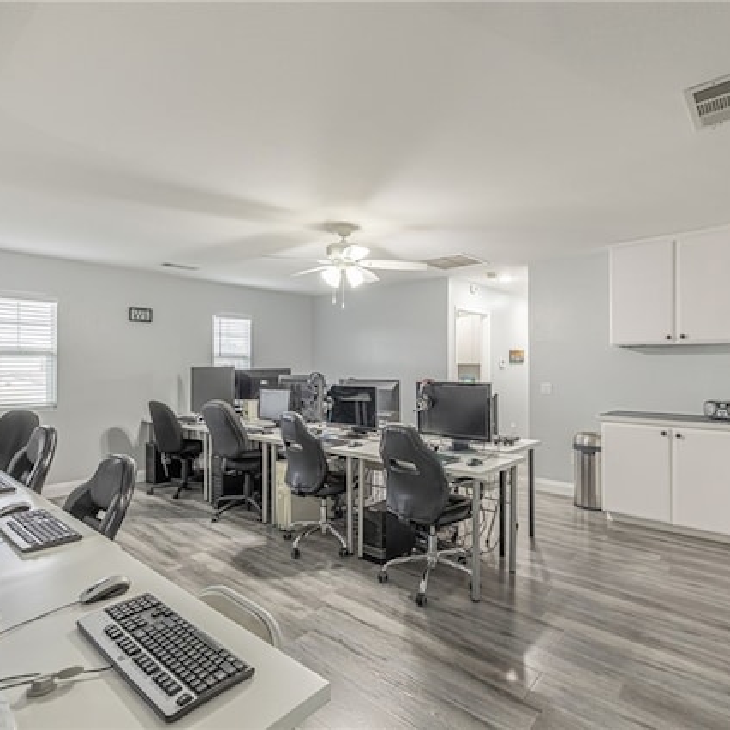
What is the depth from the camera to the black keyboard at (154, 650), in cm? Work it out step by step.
Edge pixels: (76, 623), (254, 670)
Actual size across the line of sight ≈ 39.4 cm
Size in pixels = √((254 − 76)² + (670 − 623)²) = 184 px
Focal length ≈ 470 px
Distance from the camera = focal length × actual size ÷ size in pixels = 470 × 39.4 ÷ 184 = 100.6 cm
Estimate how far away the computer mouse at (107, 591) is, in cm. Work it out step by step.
Edge pixels: (78, 597), (130, 582)
Actual size across the line of sight ≈ 15.1 cm
Size in pixels = √((130 − 78)² + (597 − 582)²) = 54 px
Distance from the camera = focal length × actual size ÷ size in pixels = 470 × 15.1 ÷ 54 = 131.4 cm
